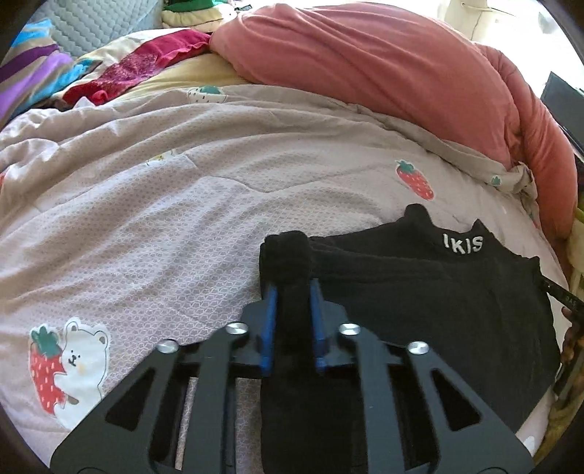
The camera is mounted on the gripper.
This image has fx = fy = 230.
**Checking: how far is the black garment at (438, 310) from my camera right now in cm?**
13.8 centimeters

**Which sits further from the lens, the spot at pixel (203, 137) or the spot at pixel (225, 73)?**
The spot at pixel (225, 73)

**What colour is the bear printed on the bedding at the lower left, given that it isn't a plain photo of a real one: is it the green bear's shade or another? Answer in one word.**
White

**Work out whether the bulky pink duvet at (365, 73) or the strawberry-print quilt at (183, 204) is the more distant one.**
The bulky pink duvet

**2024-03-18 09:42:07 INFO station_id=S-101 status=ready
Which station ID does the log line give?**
S-101

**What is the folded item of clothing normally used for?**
Wearing on the body

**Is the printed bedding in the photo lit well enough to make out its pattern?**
Yes, the light is bright enough to see the pattern clearly.

